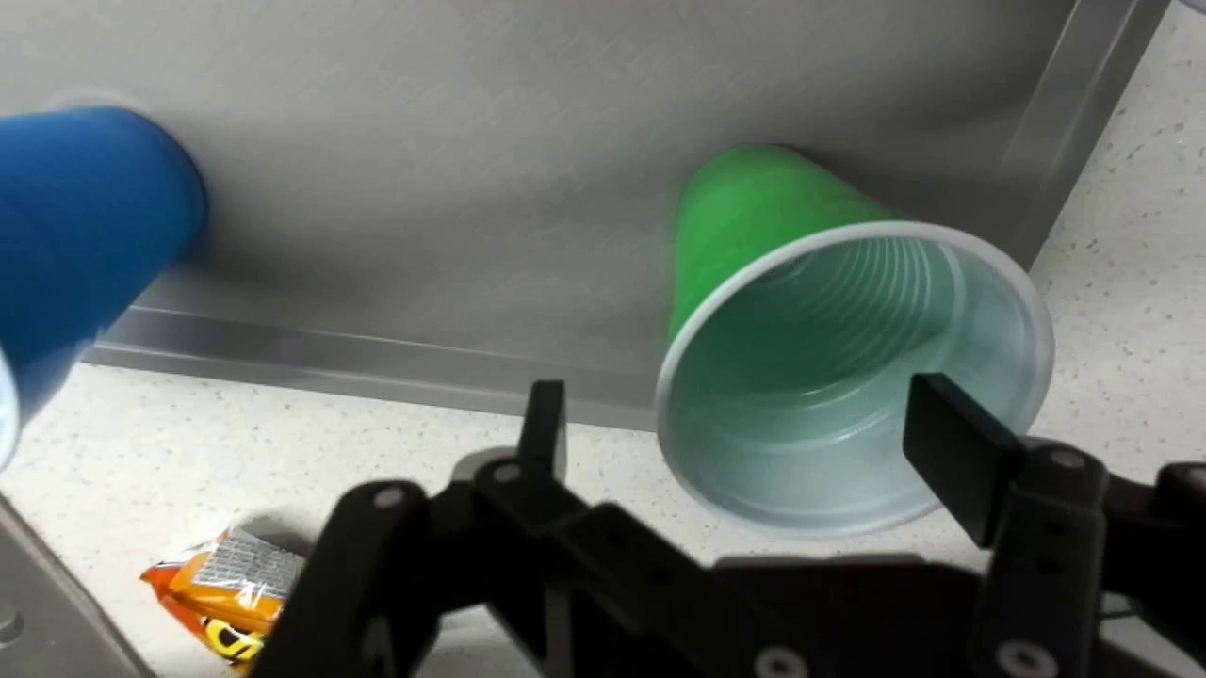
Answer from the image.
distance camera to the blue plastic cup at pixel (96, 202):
0.197m.
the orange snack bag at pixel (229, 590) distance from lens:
0.305m.
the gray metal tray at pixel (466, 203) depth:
0.260m.
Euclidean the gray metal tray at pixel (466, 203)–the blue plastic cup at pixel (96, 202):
0.113m.
